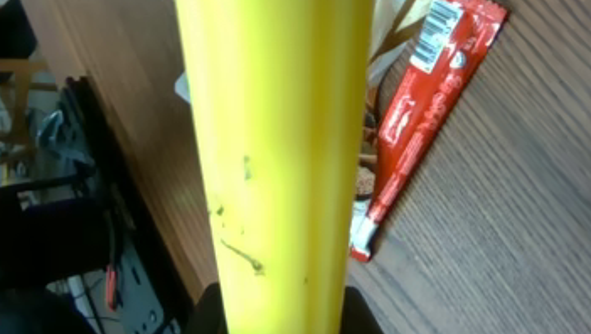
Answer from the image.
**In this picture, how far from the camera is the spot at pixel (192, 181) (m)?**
Close to 0.423 meters.

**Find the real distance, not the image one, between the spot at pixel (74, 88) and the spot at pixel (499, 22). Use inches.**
About 16.3 inches.

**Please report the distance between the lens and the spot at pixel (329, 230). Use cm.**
The spot at pixel (329, 230) sits about 6.0 centimeters away.

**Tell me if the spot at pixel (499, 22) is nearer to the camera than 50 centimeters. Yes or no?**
Yes.

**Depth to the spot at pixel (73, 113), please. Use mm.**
I'd estimate 502 millimeters.

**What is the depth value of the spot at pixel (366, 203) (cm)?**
The depth is 28.5 centimeters.

